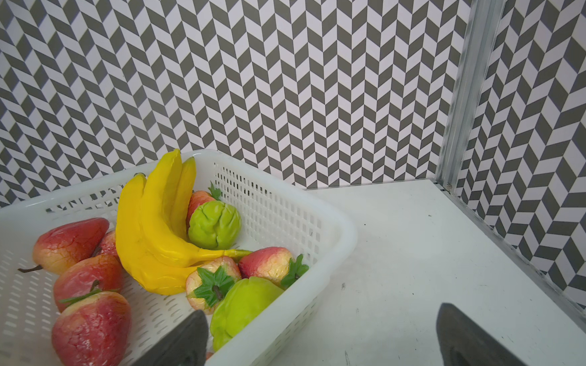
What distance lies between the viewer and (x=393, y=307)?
0.227 m

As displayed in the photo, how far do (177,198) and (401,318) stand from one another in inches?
12.35

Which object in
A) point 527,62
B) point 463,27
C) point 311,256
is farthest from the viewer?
point 463,27

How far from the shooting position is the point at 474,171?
0.406 metres

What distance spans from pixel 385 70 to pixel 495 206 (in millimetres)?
291

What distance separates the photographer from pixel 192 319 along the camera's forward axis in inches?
3.30

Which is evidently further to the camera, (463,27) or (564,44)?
(463,27)

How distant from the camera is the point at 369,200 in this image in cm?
40.2

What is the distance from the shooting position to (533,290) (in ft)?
0.719

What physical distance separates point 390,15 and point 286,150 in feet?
0.896

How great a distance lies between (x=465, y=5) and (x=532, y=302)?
1.330ft

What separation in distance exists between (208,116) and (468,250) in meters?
0.468

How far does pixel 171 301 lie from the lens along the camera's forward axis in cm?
26.8

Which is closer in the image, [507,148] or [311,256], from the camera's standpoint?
[311,256]

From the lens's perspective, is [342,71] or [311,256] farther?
[342,71]

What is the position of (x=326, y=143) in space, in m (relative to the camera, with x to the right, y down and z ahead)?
(0.070, -0.073, 0.450)

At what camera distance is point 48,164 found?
19.52 inches

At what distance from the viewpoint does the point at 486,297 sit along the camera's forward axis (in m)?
0.221

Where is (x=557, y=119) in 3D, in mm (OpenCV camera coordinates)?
(324, -75, 250)

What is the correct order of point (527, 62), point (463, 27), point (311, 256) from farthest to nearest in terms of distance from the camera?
point (463, 27) > point (527, 62) > point (311, 256)

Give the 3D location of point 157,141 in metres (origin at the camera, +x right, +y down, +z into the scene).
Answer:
(-0.260, -0.073, 0.463)

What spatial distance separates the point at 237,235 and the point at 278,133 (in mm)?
207

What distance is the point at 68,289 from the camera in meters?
0.247
